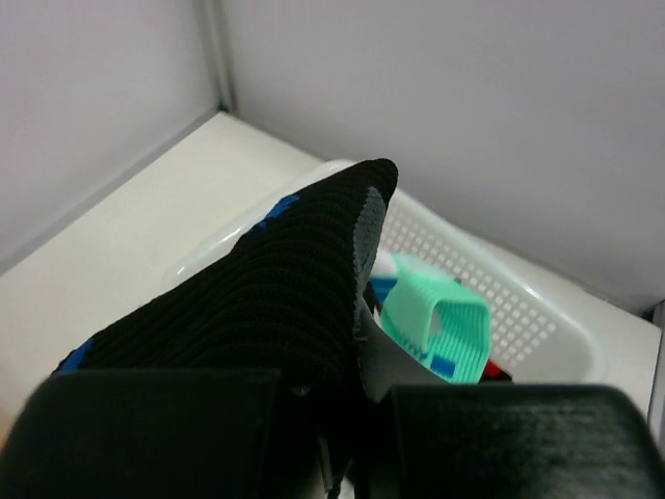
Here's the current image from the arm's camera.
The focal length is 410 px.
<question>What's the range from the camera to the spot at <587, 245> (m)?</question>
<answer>Roughly 0.530 m from the viewpoint.</answer>
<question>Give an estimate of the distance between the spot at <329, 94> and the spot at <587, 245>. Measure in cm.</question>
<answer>I'd say 41.1 cm.</answer>
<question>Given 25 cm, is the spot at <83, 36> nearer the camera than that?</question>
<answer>No.</answer>
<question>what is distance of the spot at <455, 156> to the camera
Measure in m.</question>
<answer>That's 0.547 m.</answer>
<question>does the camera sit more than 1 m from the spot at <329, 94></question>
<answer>No.</answer>
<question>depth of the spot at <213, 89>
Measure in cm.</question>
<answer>Maybe 68.4 cm.</answer>
